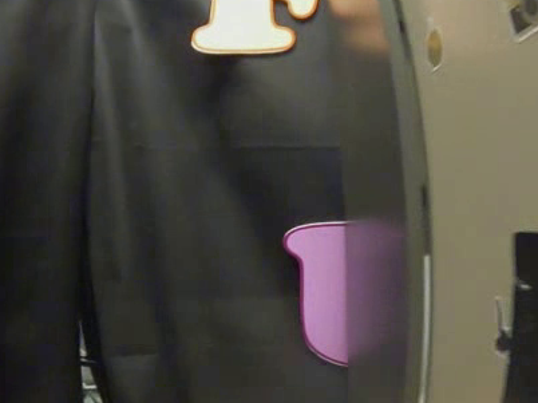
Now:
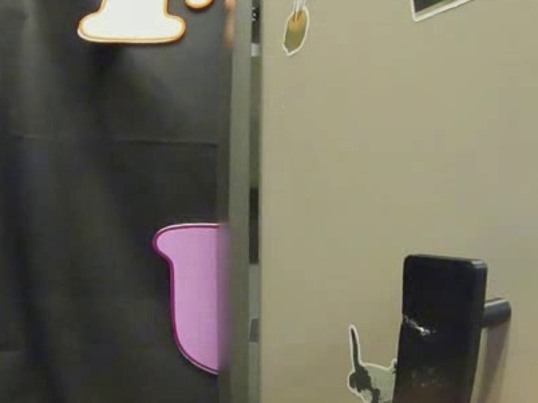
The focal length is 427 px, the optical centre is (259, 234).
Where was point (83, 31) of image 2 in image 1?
[197, 43]
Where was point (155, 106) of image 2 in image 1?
[273, 113]
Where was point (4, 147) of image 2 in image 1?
[129, 158]
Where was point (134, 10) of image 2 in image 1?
[243, 21]
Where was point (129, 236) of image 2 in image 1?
[256, 238]
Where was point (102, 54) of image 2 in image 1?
[217, 65]
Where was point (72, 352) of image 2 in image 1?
[204, 353]
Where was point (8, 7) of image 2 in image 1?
[112, 20]
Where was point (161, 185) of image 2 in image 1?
[285, 188]
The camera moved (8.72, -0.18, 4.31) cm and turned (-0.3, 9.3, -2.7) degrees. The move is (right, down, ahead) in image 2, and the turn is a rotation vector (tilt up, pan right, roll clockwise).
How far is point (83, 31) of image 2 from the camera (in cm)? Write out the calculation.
Same point in image 1: (197, 43)
Lens distortion: too large to triangulate
Estimated depth ≈ 56.7 cm
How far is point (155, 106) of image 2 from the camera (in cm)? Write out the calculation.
Same point in image 1: (273, 113)
Lens distortion: too large to triangulate
Estimated depth ≈ 62.0 cm
